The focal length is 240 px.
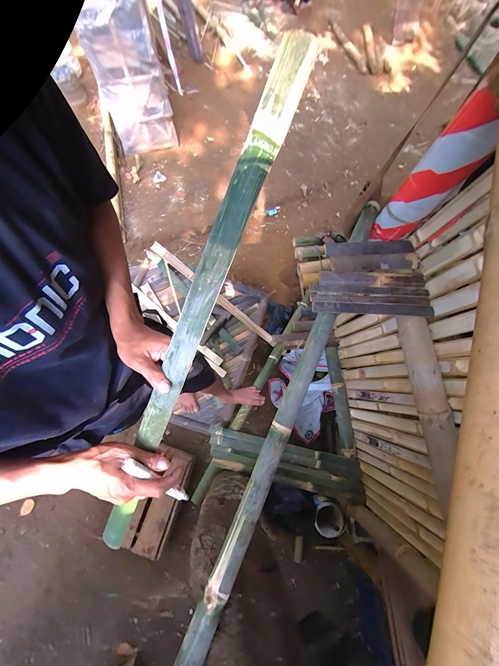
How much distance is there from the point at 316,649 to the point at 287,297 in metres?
1.92

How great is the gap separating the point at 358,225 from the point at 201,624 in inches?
42.71

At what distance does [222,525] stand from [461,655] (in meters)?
0.70

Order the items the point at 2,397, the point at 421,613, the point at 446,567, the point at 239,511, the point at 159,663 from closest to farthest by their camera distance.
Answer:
the point at 446,567 → the point at 2,397 → the point at 239,511 → the point at 421,613 → the point at 159,663

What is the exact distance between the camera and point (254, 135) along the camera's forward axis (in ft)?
0.81

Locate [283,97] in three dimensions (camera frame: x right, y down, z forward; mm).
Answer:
(33, -230, 238)

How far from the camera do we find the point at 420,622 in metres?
0.96

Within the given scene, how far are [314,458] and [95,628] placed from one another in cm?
179.7

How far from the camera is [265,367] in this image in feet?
4.16

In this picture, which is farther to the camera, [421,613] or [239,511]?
[421,613]

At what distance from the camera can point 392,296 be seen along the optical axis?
0.70m

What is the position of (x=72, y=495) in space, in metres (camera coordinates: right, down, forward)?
(-1.230, 1.126, 1.681)

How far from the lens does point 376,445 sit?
1027mm

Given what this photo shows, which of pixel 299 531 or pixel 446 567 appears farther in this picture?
pixel 299 531

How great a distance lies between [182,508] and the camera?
5.818 feet

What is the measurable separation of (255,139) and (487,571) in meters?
0.38

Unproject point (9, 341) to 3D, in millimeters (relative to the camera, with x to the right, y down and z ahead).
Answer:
(-210, 8, 212)

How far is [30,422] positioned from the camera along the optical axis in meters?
0.28

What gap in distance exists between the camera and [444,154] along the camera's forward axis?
1.857 ft

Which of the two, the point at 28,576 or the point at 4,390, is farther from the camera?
the point at 28,576

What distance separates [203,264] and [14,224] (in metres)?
0.16

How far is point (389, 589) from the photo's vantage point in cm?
108.8

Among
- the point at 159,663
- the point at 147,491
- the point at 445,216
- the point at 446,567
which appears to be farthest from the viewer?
the point at 159,663
